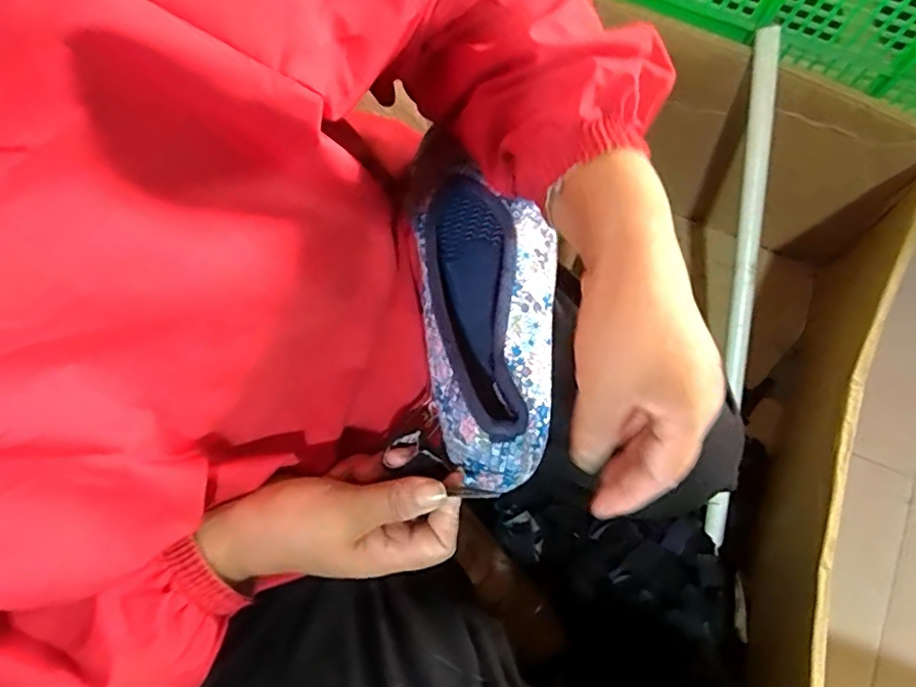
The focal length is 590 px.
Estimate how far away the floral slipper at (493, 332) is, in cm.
37.0
